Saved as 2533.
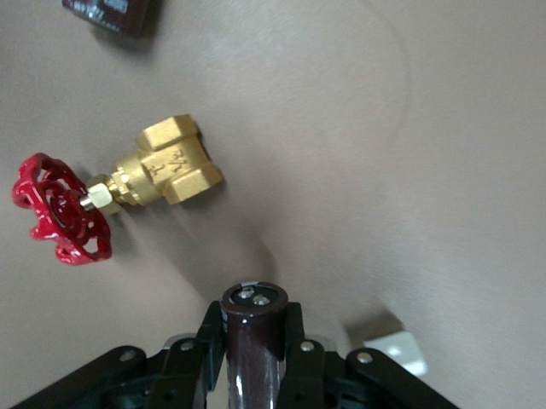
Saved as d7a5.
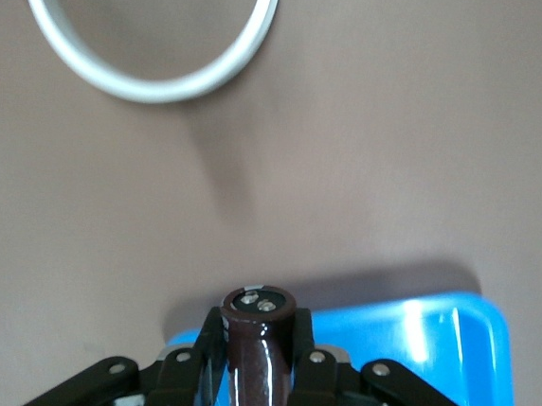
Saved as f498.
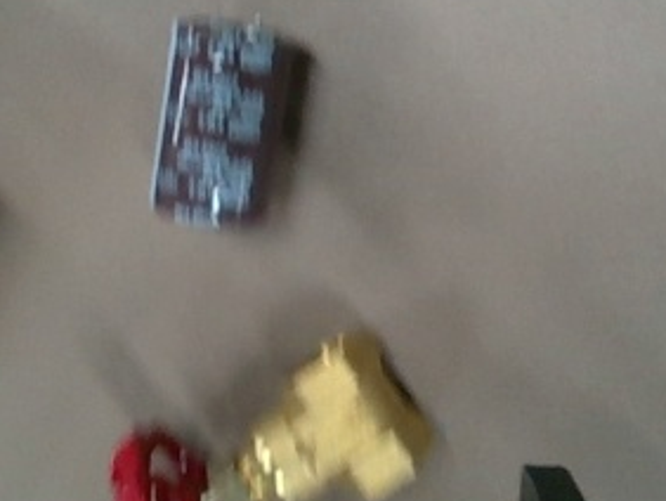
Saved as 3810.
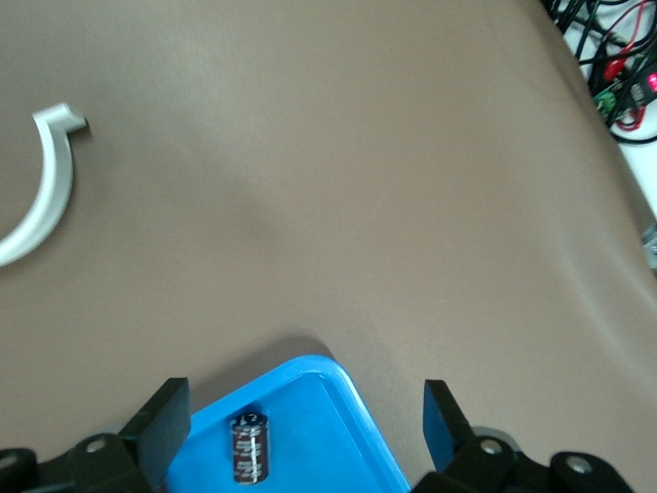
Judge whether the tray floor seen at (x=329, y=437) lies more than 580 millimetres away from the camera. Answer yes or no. No
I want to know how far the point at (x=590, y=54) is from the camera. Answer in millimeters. 377 millimetres
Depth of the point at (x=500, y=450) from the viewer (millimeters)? 102 millimetres
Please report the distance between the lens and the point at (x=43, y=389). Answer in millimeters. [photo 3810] 312 millimetres
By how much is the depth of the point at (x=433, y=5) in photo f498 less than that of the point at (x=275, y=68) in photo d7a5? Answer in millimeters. 34 millimetres
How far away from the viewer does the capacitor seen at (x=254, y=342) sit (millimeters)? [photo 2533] 132 millimetres
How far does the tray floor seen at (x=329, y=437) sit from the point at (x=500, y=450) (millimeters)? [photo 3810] 265 millimetres
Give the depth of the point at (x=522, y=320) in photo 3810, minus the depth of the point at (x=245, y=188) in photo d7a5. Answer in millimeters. 90 millimetres
